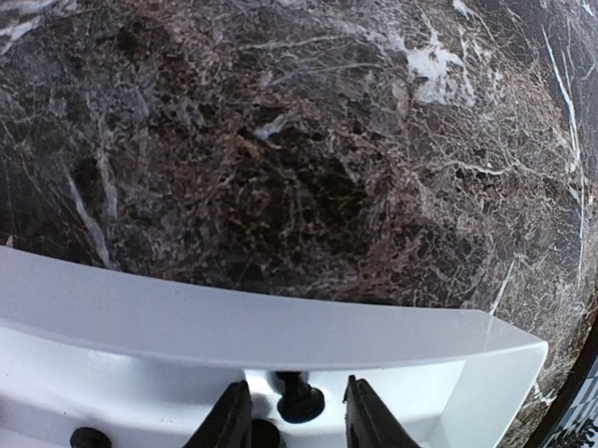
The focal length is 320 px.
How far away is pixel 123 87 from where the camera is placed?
70 millimetres

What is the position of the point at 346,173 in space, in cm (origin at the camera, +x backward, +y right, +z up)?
(-9.2, 1.6, 1.5)

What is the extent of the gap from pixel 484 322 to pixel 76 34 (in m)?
0.164

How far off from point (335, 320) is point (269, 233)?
0.030m

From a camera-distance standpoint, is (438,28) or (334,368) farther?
(438,28)

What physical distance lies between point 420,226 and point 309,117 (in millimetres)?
53

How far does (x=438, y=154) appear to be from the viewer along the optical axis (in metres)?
0.101

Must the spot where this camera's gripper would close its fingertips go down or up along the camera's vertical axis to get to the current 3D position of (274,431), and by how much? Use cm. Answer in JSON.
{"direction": "down", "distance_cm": 1.7}

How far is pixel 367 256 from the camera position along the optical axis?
0.100 m

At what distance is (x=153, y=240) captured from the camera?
80mm

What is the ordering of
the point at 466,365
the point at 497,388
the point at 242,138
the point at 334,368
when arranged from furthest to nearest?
the point at 466,365, the point at 497,388, the point at 242,138, the point at 334,368

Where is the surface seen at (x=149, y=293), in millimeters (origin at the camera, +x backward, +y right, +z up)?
(-71, -34, -17)

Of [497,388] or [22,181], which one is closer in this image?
[22,181]

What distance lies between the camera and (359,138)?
0.091 m

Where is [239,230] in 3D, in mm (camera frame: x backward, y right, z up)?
(-87, -14, -1)

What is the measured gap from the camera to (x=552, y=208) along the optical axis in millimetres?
129

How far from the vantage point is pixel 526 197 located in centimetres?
12.0

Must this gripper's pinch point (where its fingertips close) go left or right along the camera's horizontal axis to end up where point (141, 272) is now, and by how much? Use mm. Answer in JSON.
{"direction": "left", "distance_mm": 44}

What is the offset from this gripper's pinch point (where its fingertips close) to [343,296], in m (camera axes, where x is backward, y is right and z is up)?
(-0.008, 0.014, 0.031)

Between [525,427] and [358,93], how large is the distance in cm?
29.6

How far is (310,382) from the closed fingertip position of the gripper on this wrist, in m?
0.009

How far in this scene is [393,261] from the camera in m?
0.103

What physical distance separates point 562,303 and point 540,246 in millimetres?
67

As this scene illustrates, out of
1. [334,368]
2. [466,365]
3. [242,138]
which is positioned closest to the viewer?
[334,368]

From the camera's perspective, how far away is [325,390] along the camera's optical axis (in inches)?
4.07

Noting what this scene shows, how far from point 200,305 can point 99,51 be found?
0.072 m

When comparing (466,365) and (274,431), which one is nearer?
(274,431)
